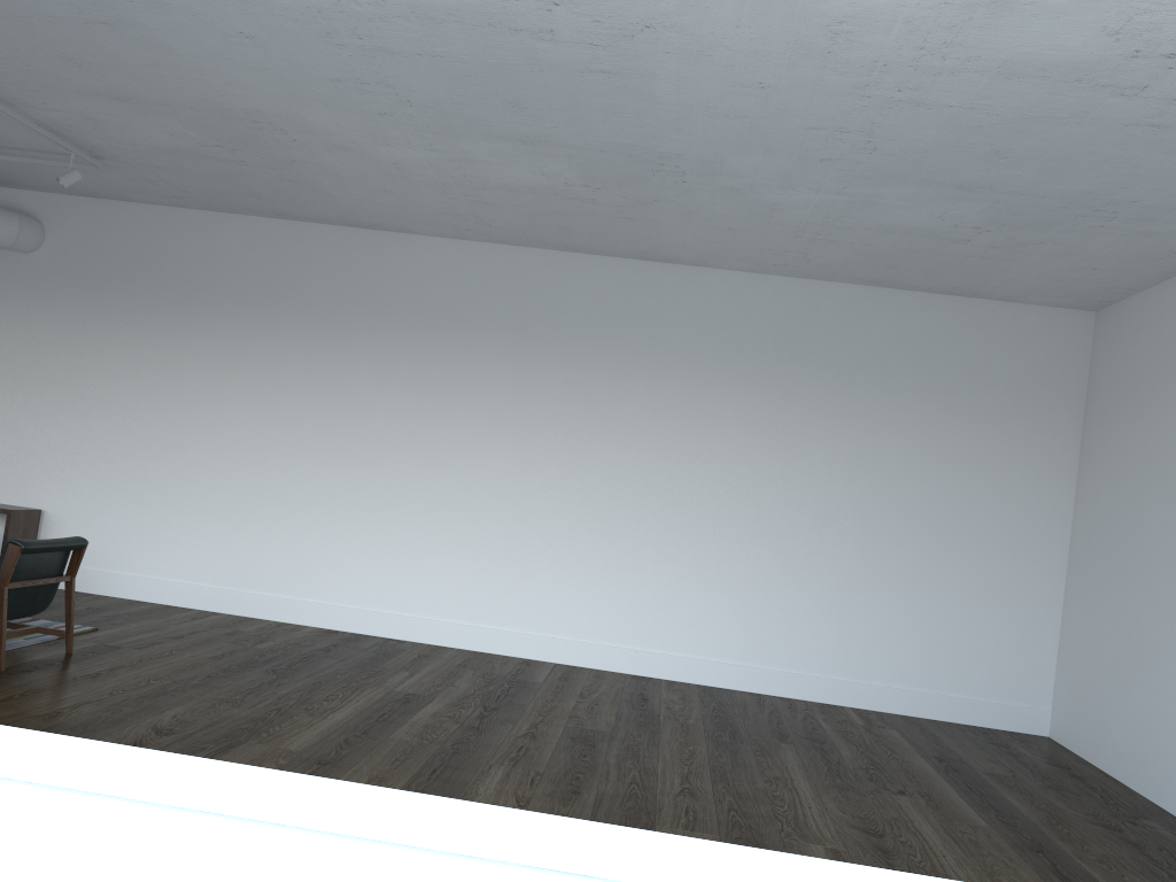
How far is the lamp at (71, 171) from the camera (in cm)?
679.7
